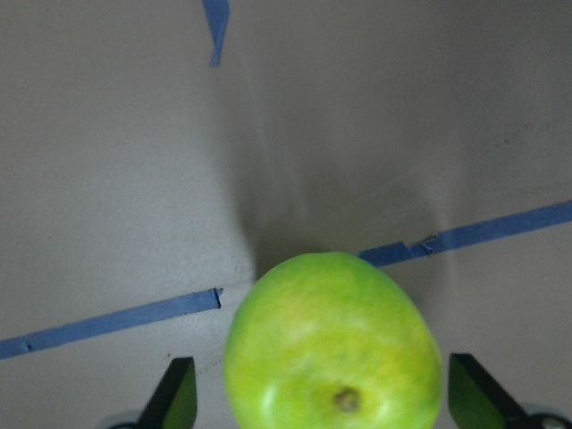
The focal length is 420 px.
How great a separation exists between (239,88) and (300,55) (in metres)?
0.03

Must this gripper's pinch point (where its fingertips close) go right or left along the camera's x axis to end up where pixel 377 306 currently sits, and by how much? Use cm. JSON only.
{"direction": "right", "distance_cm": 1.9}

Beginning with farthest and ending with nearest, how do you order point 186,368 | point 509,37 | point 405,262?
point 405,262 → point 509,37 → point 186,368

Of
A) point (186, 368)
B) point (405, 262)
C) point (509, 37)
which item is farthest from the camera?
point (405, 262)

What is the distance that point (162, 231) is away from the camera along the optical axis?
189 mm

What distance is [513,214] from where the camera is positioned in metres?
0.18

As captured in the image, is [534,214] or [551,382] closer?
[534,214]

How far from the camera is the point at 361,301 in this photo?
14.0 centimetres

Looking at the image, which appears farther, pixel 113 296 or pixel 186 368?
pixel 113 296

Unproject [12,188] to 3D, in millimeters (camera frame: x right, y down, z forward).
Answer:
(-123, -12, 185)

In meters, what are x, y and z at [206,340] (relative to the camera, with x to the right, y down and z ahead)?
(-0.040, 0.062, 0.204)

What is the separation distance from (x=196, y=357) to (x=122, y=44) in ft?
0.48

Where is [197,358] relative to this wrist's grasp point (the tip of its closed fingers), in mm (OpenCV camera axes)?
(-57, 14, 47)

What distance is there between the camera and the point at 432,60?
0.17m

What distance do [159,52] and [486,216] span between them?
0.16 m

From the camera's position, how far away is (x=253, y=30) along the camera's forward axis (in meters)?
0.17

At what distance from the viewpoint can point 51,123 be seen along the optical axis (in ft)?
0.58

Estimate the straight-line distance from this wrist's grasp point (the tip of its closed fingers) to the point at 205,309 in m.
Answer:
0.07

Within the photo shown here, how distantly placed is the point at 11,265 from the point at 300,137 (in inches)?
5.85

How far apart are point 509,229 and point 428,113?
0.213 feet

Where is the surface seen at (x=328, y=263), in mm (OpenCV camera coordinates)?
(15, 18, 152)

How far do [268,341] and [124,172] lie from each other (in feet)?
0.33

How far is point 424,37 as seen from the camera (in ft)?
0.54

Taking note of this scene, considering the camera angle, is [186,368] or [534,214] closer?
[186,368]

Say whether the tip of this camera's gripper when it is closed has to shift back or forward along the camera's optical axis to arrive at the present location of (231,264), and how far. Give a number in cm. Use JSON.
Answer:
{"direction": "forward", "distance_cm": 3.3}

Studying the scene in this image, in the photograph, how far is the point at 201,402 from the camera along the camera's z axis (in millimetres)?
214

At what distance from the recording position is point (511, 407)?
11.0 centimetres
